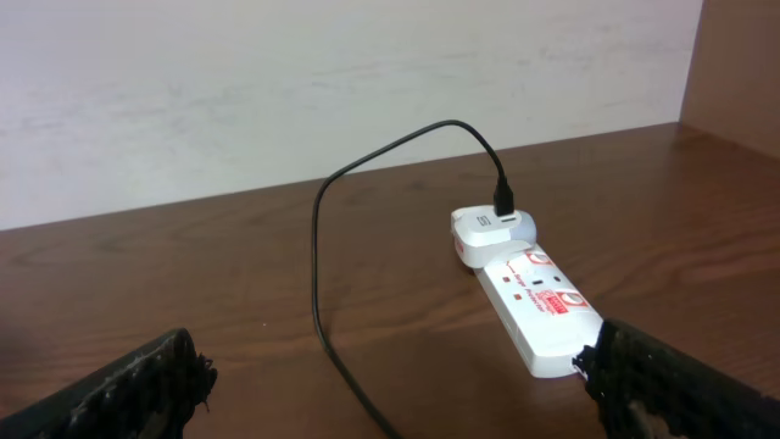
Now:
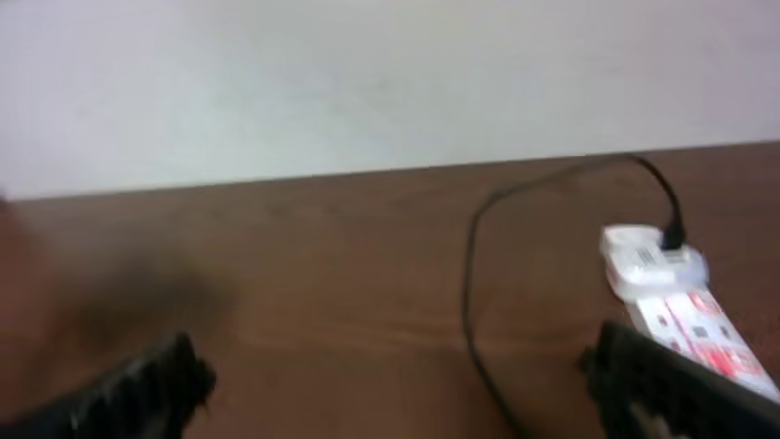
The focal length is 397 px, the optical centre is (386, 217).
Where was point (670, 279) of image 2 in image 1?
[507, 236]
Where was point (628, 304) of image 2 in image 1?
[477, 272]
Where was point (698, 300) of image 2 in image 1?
[534, 257]
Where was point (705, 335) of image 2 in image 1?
[541, 284]
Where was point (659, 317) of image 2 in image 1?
[504, 278]
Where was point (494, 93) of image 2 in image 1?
[340, 102]
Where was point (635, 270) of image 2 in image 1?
[476, 235]
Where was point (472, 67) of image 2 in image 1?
[315, 76]
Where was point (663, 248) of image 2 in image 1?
[498, 213]
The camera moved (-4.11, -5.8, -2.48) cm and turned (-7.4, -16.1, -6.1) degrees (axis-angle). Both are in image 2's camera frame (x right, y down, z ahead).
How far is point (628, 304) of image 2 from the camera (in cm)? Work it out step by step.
Same point in image 1: (477, 272)
Lens distortion: small
With the camera's turn undone = (477, 272) rotated by (7.4, 16.1, 6.1) degrees = (600, 240)
Disparity in y = 240 − 304 = -64 px
Pixels from centre = 240 − 217 = 23 px
Depth = (focal length × move down − pixels from centre × move ahead) / disparity = (397 × (-5.8) − 23 × (-2.48)) / (-64) = (-2302.6 − (-57.04)) / (-64) = -2245.56 / (-64) = 35.1 cm
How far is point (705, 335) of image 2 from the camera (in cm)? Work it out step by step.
Same point in image 1: (541, 284)
Lens distortion: small
With the camera's turn undone = (541, 284) rotated by (7.4, 16.1, 6.1) degrees = (678, 264)
Disparity in y = 264 − 335 = -71 px
Pixels from centre = 264 − 217 = 47 px
Depth = (focal length × move down − pixels from centre × move ahead) / disparity = (397 × (-5.8) − 47 × (-2.48)) / (-71) = (-2302.6 − (-116.56)) / (-71) = -2186.04 / (-71) = 30.8 cm
